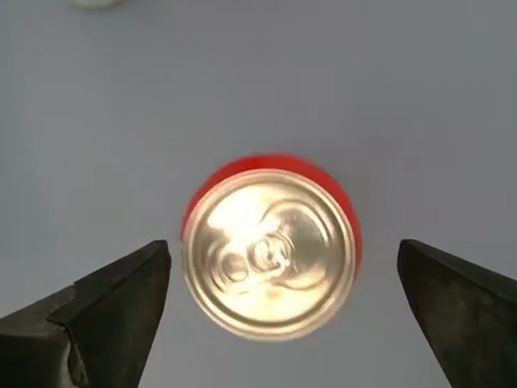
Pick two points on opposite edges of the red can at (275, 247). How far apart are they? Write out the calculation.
Actual span ≈ 6.2 cm
Edges: (181, 247), (361, 247)
Span in pixels = 361 - 181 = 180 px
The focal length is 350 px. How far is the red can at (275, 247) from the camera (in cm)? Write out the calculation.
Distance = focal length * actual span / span in pixels = 350 * 6.2 / 180 = 12.1 cm
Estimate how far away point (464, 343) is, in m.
0.078
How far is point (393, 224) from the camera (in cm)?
24.2
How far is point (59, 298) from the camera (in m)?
0.069
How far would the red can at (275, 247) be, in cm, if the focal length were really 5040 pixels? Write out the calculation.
Distance = focal length * actual span / span in pixels = 5040 * 6.2 / 180 = 173.6 cm
